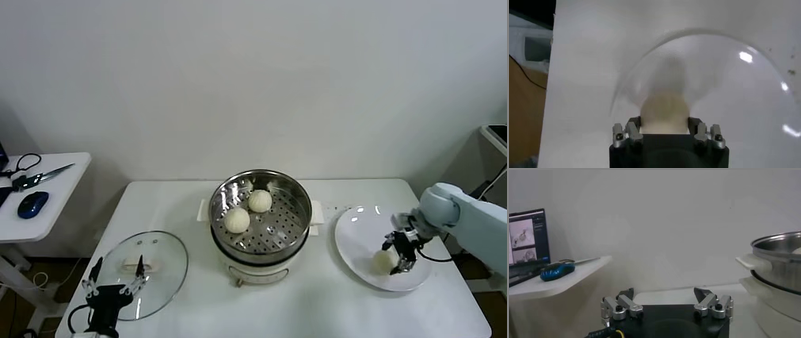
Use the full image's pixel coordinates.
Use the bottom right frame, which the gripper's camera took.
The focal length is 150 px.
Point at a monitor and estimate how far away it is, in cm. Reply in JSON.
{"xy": [527, 234], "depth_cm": 63.7}
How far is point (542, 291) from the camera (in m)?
0.308
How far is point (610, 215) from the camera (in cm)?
68.2
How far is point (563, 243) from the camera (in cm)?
74.2
